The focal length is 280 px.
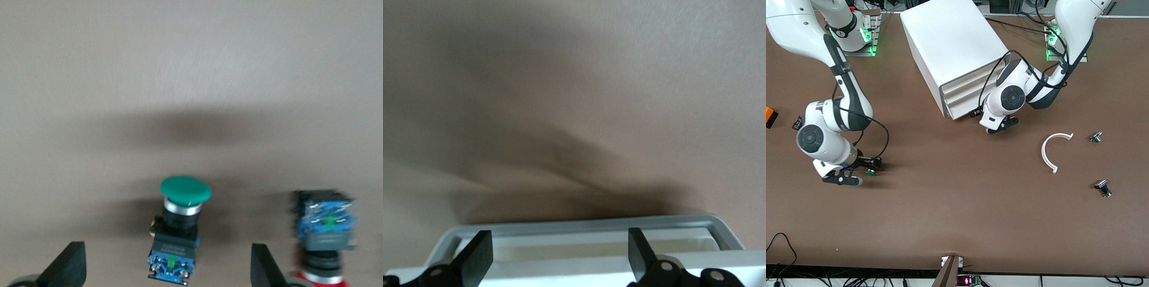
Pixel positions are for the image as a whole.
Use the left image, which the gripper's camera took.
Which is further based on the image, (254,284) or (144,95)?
(144,95)

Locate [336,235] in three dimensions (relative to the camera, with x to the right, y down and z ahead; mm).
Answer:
(107, 69, 207)

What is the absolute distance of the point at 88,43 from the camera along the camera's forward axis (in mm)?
221

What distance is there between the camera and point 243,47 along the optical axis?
0.216m

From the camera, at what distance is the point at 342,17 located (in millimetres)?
210

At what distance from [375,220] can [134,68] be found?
0.233 metres

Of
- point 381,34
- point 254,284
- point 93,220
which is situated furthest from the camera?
point 93,220

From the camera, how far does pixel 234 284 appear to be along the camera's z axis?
0.248 meters

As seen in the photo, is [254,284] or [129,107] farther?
[129,107]

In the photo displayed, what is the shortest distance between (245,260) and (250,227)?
0.031 meters

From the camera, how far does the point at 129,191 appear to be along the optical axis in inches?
9.39

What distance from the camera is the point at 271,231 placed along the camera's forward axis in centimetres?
23.8

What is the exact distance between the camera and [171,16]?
21.5cm

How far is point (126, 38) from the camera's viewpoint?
21.9 cm

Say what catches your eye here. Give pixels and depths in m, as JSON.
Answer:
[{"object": "red-capped button", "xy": [326, 244], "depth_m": 0.208}, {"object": "green-capped button", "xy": [177, 223], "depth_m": 0.213}]

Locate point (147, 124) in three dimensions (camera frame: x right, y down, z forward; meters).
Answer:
(-0.036, -0.015, 0.229)

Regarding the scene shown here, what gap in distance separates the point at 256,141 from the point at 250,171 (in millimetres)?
24

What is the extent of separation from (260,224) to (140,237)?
104 millimetres
